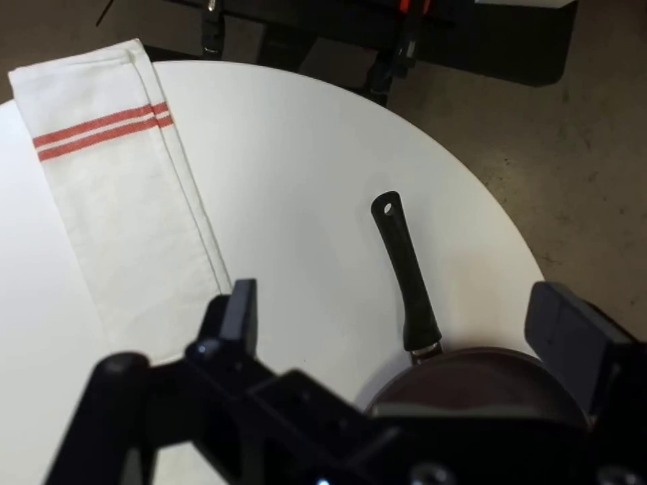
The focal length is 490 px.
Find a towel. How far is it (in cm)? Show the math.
Location: (97, 116)
Endpoints: (65, 225), (191, 176)
Size in pixels = √((191 - 65)² + (225 - 176)²) = 135 px
Physical size ≈ 13.8 cm
Depth = focal length · physical size / size in pixels = 490 · 13.8 / 135 = 50.1 cm
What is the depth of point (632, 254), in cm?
150.6
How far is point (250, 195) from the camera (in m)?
0.54
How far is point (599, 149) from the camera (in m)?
1.47
